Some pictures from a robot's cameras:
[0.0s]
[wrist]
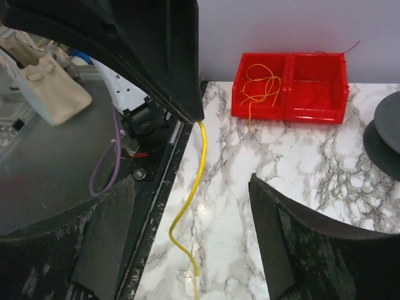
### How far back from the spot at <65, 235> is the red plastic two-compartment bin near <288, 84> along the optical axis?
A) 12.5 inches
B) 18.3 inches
B) 18.3 inches

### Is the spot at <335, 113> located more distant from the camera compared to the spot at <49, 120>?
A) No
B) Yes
A) No

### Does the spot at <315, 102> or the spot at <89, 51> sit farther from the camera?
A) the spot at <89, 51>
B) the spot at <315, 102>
B) the spot at <315, 102>

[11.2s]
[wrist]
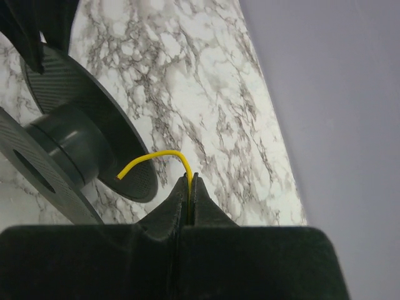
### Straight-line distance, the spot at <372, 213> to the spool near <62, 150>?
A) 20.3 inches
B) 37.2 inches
A) 20.3 inches

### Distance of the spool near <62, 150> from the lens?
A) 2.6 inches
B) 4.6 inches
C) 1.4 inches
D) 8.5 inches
D) 8.5 inches

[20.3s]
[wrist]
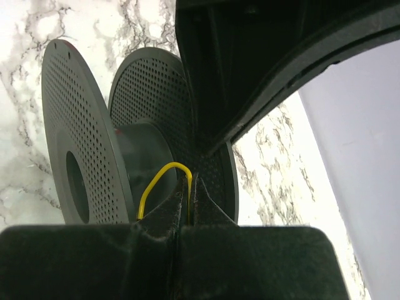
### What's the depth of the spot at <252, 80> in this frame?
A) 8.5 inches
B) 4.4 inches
B) 4.4 inches

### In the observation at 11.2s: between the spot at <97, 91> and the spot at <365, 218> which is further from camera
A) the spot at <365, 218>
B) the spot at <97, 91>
A) the spot at <365, 218>

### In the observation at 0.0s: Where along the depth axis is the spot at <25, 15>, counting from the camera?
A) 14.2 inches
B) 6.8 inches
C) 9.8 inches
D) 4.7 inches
D) 4.7 inches

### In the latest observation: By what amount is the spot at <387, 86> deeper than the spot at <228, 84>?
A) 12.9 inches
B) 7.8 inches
A) 12.9 inches

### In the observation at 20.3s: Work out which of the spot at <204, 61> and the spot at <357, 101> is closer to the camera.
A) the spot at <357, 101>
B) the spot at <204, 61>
B) the spot at <204, 61>

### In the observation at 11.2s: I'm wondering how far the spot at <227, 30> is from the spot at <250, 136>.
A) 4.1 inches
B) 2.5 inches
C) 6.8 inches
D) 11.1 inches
D) 11.1 inches

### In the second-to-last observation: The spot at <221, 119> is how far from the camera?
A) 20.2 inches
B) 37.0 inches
A) 20.2 inches

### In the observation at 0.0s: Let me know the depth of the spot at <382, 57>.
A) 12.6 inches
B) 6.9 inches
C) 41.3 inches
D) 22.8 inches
D) 22.8 inches

